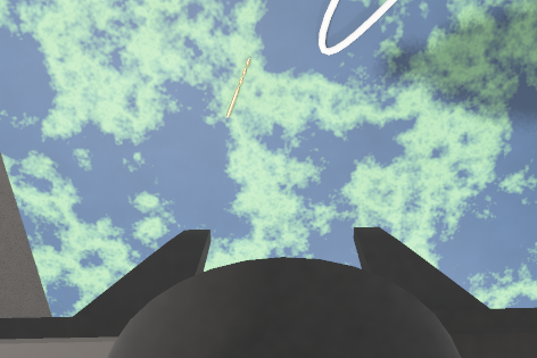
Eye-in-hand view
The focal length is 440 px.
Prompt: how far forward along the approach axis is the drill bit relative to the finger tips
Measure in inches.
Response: Roughly 12.3 inches

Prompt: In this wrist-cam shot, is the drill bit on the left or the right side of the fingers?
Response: Left

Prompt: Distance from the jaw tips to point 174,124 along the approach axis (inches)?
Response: Roughly 12.3 inches

